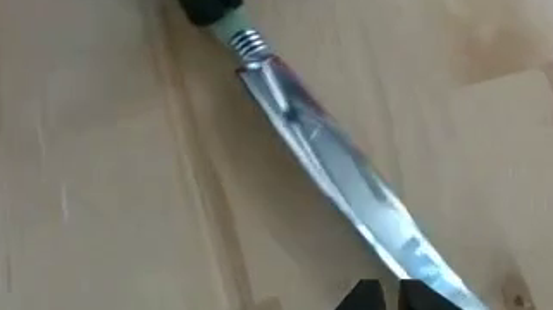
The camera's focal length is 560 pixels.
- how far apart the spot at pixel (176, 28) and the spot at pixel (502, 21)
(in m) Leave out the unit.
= 0.105
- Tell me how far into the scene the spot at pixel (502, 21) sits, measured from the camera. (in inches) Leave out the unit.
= 7.1
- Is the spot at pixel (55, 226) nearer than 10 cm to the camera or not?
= no
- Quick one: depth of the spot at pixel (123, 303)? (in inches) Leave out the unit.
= 6.0
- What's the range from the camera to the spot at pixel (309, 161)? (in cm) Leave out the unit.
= 15.6
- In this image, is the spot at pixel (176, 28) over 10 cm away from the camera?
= yes
